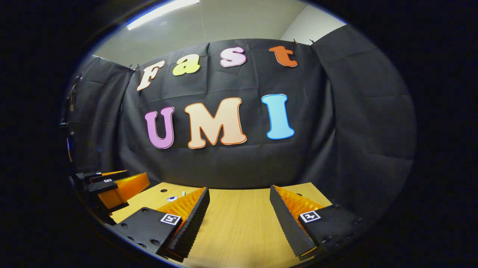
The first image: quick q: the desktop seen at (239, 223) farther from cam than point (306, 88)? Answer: No.
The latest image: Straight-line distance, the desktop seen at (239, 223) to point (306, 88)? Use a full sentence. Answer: Measured in 3D, the distance from the desktop seen at (239, 223) to point (306, 88) is 949 mm.
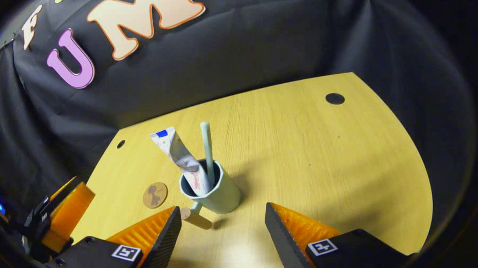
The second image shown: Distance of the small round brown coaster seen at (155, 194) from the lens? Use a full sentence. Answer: The small round brown coaster seen at (155, 194) is at a depth of 356 mm.
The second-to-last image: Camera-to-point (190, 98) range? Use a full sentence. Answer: The camera is separated from point (190, 98) by 662 mm.
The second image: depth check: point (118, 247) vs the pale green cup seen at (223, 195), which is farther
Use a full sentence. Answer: Of point (118, 247) and the pale green cup seen at (223, 195), the camera is farther from the pale green cup seen at (223, 195).
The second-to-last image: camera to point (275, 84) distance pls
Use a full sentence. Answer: Measured from the camera, point (275, 84) is 675 mm away.
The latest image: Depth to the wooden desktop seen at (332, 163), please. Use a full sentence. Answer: In camera coordinates, the wooden desktop seen at (332, 163) has a depth of 288 mm.
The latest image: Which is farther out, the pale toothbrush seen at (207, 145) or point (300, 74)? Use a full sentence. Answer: Of the pale toothbrush seen at (207, 145) and point (300, 74), the more remote from the camera is point (300, 74).
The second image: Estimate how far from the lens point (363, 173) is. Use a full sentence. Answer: The camera is separated from point (363, 173) by 245 mm.
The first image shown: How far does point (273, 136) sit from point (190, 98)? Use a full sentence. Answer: Point (190, 98) and point (273, 136) sit about 561 mm from each other.
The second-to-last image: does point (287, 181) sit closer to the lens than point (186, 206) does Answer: No.
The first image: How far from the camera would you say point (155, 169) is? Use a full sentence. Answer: Point (155, 169) lies at roughly 660 mm from the camera.
